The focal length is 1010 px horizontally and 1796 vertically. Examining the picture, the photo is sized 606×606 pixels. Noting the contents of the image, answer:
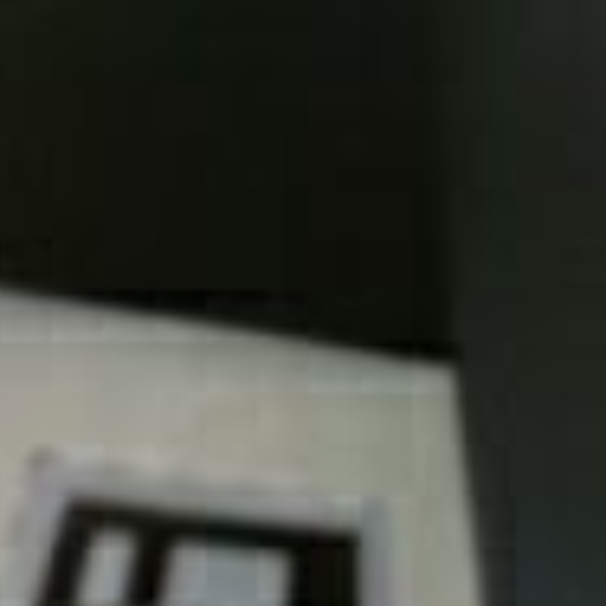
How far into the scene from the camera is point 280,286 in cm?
8.8

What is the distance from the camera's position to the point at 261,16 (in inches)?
3.25

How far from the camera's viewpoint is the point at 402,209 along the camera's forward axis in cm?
8.6

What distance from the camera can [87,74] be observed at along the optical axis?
84 mm

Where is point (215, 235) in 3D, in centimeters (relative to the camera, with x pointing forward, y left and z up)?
(8.7, 0.7, 0.3)

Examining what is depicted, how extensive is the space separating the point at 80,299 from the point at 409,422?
28 millimetres

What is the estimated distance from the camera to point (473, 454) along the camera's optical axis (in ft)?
0.299

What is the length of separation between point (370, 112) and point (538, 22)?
0.015 meters

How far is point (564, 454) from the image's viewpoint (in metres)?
0.091

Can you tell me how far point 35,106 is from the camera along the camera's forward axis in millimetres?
85

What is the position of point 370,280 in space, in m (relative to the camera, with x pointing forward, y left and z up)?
(0.088, -0.006, 0.001)

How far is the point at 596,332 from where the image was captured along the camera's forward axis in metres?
0.088

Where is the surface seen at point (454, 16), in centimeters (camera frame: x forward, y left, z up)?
(8.2, -1.2, 1.3)

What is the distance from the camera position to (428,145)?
0.277 feet
